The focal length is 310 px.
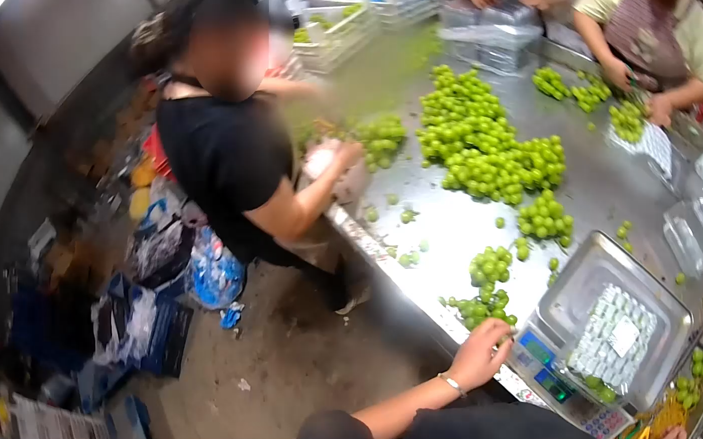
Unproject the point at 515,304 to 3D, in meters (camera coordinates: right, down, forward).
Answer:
(0.335, 0.175, 0.552)

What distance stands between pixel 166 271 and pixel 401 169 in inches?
68.57

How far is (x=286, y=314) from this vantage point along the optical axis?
1.60 metres

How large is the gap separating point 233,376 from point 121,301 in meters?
1.20

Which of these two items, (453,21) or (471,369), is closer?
(471,369)

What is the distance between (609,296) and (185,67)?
2.884ft

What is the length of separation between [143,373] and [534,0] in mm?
2851

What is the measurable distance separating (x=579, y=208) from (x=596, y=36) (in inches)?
23.85

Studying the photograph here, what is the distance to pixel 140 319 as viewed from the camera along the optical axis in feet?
4.66

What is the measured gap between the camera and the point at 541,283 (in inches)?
22.38

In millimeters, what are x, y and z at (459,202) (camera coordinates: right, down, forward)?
(273, -45, 745)

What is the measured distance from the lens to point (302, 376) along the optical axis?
4.494 feet

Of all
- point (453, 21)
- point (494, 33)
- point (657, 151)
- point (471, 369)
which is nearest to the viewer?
point (471, 369)

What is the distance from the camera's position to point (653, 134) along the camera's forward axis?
0.57 m

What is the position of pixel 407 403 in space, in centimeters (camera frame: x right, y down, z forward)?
(7.5, 26.2, 37.9)

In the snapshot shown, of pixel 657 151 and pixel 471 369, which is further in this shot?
pixel 657 151

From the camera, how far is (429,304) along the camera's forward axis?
0.56 metres

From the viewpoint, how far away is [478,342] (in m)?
0.41

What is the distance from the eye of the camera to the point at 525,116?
1.06 meters

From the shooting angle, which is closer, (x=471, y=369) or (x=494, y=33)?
(x=471, y=369)

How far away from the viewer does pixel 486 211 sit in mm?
709

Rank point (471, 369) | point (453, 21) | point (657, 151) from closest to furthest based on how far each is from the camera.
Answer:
1. point (471, 369)
2. point (657, 151)
3. point (453, 21)

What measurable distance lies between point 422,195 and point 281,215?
14.75 inches
